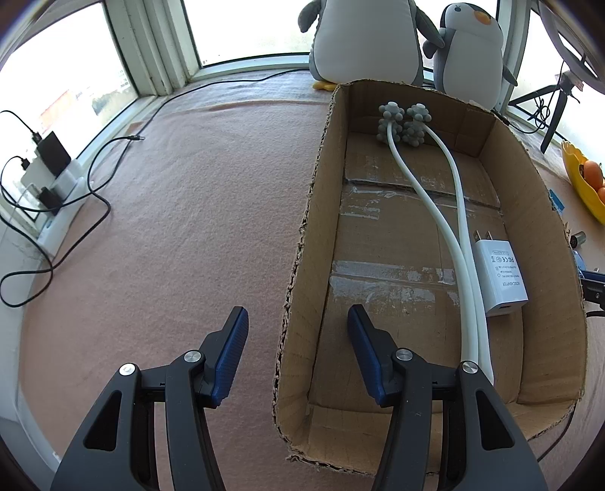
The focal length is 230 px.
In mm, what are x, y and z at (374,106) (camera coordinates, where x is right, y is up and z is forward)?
(74, 139, 184)

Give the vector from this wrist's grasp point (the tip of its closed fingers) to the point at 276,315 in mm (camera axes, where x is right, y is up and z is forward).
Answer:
(-13, -4, 6)

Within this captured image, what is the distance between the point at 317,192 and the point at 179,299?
0.118m

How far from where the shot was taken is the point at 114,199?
0.212 metres

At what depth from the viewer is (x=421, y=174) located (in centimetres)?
17.6

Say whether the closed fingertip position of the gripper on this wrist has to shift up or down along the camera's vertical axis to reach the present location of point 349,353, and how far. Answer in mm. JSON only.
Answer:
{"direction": "down", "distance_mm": 21}

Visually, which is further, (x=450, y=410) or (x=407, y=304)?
(x=407, y=304)

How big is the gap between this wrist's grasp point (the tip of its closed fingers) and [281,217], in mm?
74

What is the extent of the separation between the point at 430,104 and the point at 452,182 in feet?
0.263

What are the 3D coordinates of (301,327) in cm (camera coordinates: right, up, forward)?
(0.1, -2.9, 8.6)

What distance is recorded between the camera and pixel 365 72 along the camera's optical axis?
0.248 meters

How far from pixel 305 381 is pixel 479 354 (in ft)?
0.306

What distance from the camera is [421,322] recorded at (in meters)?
0.120

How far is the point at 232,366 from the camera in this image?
8.9 centimetres

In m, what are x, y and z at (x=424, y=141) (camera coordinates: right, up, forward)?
(0.132, 0.114, 0.198)

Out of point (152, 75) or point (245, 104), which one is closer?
point (245, 104)

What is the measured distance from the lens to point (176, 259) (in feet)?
0.533

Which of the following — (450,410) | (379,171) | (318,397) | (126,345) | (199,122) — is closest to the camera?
(450,410)

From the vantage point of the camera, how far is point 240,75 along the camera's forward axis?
36.3 cm

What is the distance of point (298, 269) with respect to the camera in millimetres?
82

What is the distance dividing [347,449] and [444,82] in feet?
1.488

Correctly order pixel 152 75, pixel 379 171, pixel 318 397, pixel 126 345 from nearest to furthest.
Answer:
pixel 318 397, pixel 126 345, pixel 379 171, pixel 152 75

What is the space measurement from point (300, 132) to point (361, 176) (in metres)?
0.096

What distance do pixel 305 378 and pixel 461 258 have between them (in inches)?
4.22

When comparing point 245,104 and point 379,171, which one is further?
point 245,104

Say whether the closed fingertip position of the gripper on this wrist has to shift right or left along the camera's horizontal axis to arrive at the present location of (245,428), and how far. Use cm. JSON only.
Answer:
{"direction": "left", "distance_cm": 3.1}

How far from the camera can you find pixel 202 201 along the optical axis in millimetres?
189
